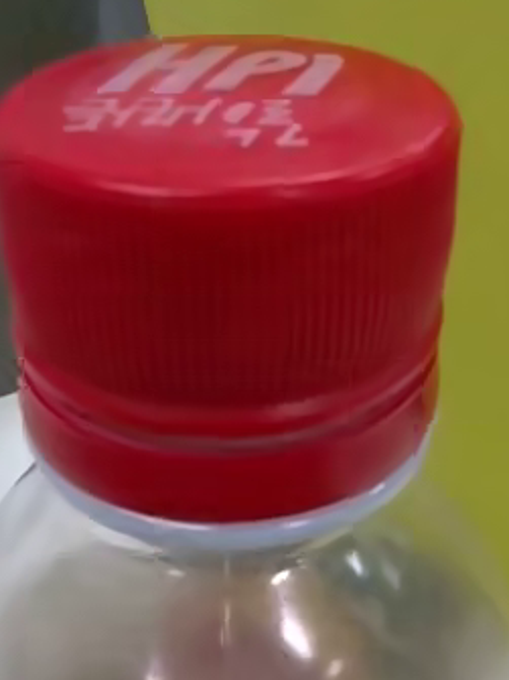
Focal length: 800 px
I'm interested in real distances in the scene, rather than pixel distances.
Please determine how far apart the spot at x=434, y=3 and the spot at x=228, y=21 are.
3.3 cm

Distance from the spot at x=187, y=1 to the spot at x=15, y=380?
27.9 cm

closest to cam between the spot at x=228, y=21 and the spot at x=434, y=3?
the spot at x=434, y=3

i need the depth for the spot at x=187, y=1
12.1 cm

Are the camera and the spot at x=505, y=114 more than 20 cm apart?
no

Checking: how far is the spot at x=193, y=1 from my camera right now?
12.0 cm

